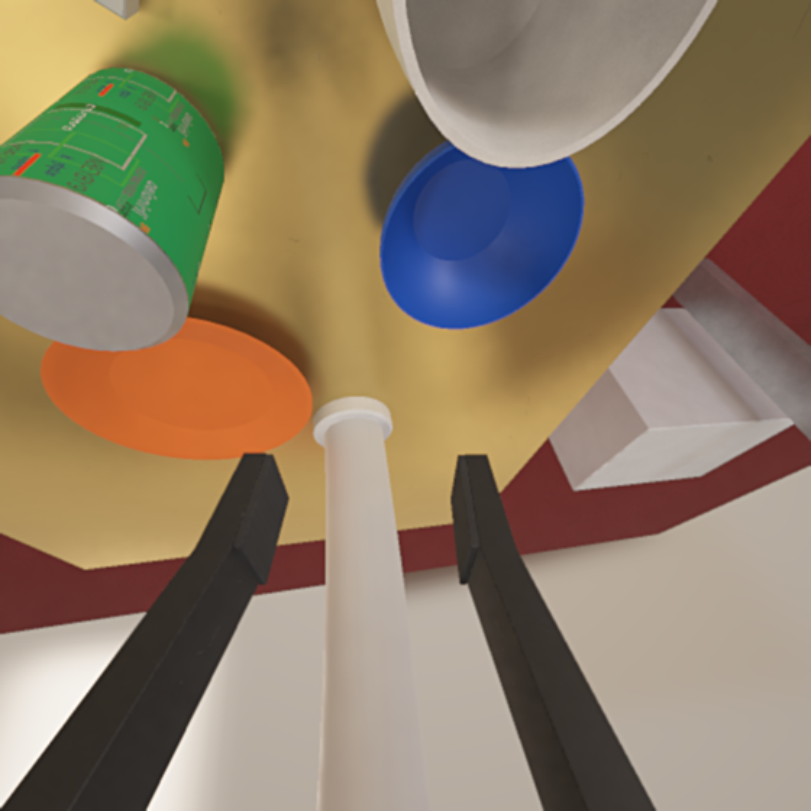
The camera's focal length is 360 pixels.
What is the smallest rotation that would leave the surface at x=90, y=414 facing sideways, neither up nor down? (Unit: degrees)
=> 65
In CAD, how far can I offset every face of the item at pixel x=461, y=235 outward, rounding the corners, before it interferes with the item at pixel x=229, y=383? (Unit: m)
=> 0.113
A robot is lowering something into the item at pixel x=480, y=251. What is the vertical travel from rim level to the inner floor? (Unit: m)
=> 0.044
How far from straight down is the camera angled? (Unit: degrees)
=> 55
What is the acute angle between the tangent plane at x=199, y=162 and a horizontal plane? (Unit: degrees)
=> 90
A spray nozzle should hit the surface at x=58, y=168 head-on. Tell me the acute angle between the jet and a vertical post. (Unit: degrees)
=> 90
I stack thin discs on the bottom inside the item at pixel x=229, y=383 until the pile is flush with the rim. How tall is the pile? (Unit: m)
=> 0.016
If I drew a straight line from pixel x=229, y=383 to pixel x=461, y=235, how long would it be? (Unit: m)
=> 0.240
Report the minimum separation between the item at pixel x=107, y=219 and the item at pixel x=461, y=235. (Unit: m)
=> 0.084
